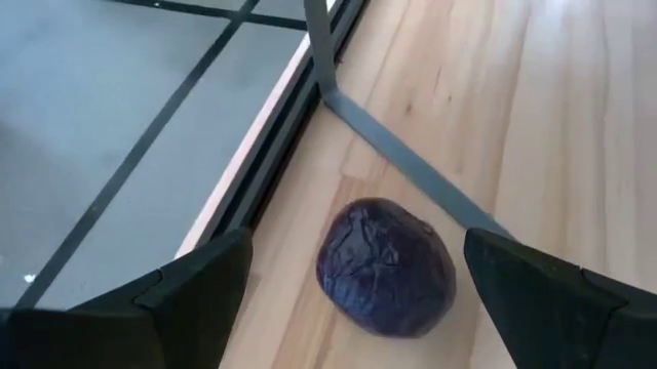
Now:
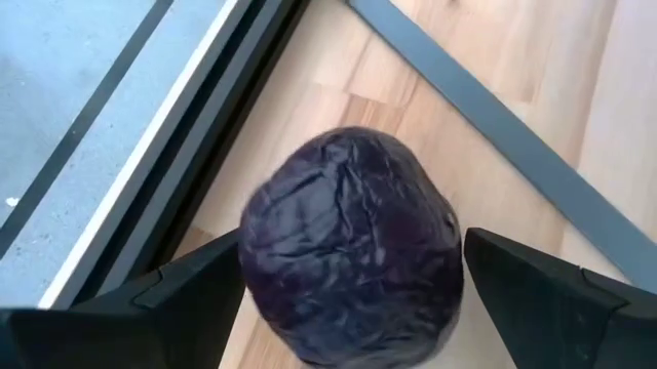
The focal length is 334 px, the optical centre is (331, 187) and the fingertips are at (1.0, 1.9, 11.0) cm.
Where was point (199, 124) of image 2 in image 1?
[247, 198]
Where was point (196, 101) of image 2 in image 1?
[244, 182]
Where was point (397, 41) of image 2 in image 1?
[372, 139]
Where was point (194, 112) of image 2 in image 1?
[243, 189]
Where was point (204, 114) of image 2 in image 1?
[250, 190]
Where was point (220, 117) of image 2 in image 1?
[259, 192]
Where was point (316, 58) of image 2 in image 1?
[319, 152]
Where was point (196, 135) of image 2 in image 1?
[244, 205]
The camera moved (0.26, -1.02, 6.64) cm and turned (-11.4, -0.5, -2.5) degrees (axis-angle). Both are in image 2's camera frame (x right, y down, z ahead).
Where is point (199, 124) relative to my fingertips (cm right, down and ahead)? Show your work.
In image 1: (247, 198)
Lens distortion: small
Without the rotation = (247, 198) rotated by (11.4, 0.5, 2.5) degrees = (250, 127)
Parallax in x = 250 - 199 = 51 px
Pixels from centre = 250 - 331 = -81 px
Depth = (focal length × move right - pixels from centre × move ahead) / parallax = (334 × 0.26 - (-81) × 6.64) / 51 = (86.84 - (-537.84)) / 51 = 624.68 / 51 = 12.2 cm
Right of the camera = (x - centre x) × depth / focal length = (199 - 331) × 12.2 / 334 = -4.8 cm
Down from the camera = (y - centre y) × depth / focal length = (124 - 187) × 12.2 / 334 = -2.3 cm
From the fingertips = (right, down, depth) - fingertips = (-4.8, -2.3, 12.2) - (1.0, 1.9, 11.0) = (-5.8, -4.2, 1.2) cm
If I closed now, would that point be between the fingertips? no
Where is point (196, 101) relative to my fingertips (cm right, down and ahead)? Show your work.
In image 1: (244, 182)
Lens distortion: small
Without the rotation = (244, 182) rotated by (11.4, 0.5, 2.5) degrees = (247, 111)
Parallax in x = 247 - 196 = 51 px
Pixels from centre = 247 - 331 = -84 px
Depth = (focal length × move right - pixels from centre × move ahead) / parallax = (334 × 0.26 - (-84) × 6.64) / 51 = (86.84 - (-557.76)) / 51 = 644.6 / 51 = 12.6 cm
Right of the camera = (x - centre x) × depth / focal length = (196 - 331) × 12.6 / 334 = -5.1 cm
Down from the camera = (y - centre y) × depth / focal length = (101 - 187) × 12.6 / 334 = -3.2 cm
From the fingertips = (right, down, depth) - fingertips = (-5.1, -3.2, 12.6) - (1.0, 1.9, 11.0) = (-6.1, -5.1, 1.6) cm
If I closed now, would that point be between the fingertips? no
